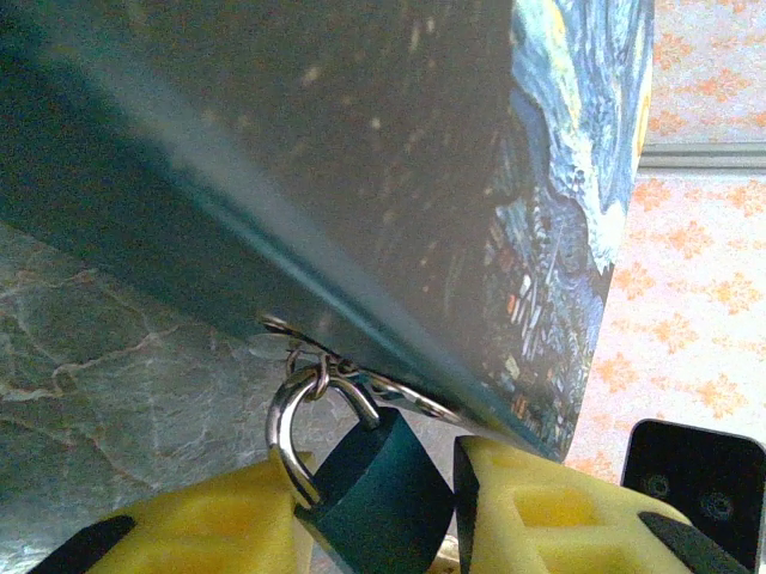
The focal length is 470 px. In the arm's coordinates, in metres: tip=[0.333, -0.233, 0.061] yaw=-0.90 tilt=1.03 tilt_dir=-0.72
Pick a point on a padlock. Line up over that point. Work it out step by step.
Padlock: at (371, 496)
Spot straight below the gripper: (383, 462)
Gap right in the picture ~ -0.016 m
Gap up in the picture ~ 0.006 m (measured in the arm's xy plane; from this camera angle, the point appears below the landing spot)
Picture right, in the arm's axes = (cos(yaw), sin(yaw)) = (cos(-0.90), sin(-0.90)) = (0.622, -0.783)
Picture up, in the arm's axes = (-sin(yaw), cos(yaw)) = (0.783, 0.622)
Move = gap right * picture right + gap up * picture up = -0.016 * (0.622, -0.783) + 0.006 * (0.783, 0.622) = (-0.005, 0.016) m
New position = tip + move = (0.333, -0.233) + (-0.005, 0.016) = (0.328, -0.217) m
Distance to move = sqrt((-0.005)**2 + 0.016**2) = 0.017 m
Lined up already (within 0.02 m)? 0.017 < 0.02, so yes
